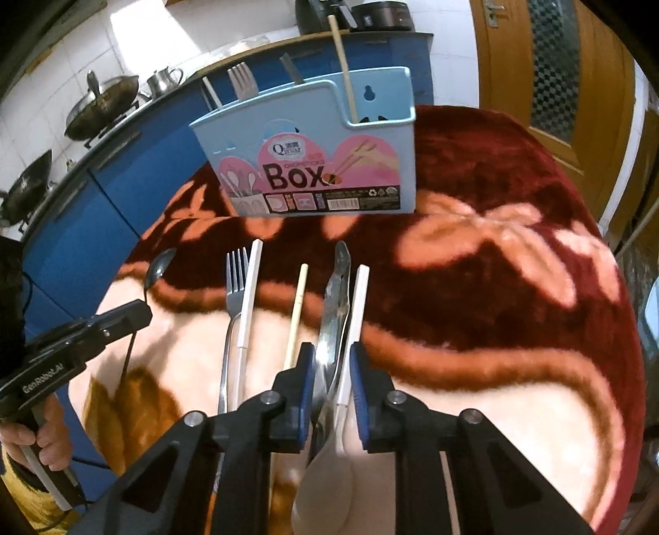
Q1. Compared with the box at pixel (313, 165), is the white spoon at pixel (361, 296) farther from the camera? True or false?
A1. false

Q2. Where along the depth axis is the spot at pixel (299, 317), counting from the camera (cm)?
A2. 15.4

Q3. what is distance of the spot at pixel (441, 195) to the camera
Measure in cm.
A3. 21.9

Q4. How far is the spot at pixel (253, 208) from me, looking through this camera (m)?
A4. 0.236

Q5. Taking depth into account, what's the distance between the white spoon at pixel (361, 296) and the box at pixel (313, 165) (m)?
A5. 0.107

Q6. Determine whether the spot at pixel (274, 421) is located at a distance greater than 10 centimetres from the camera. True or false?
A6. false

